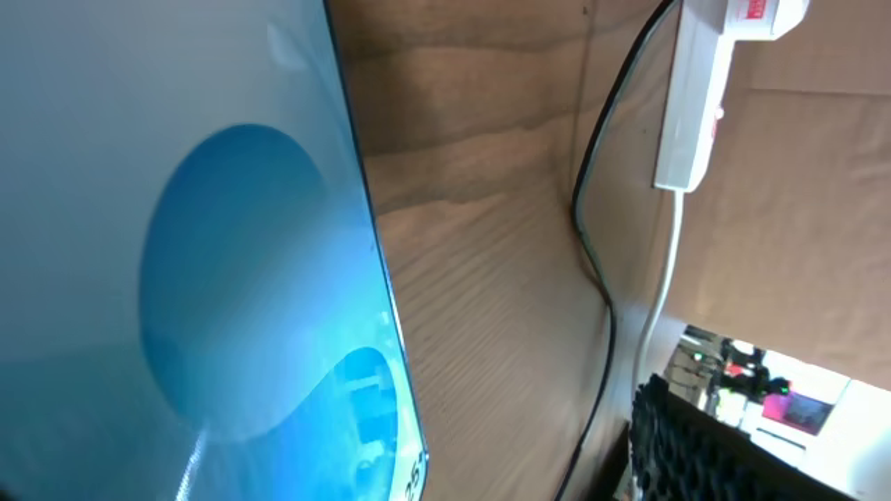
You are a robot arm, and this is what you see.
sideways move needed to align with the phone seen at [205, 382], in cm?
left: 4.4 centimeters
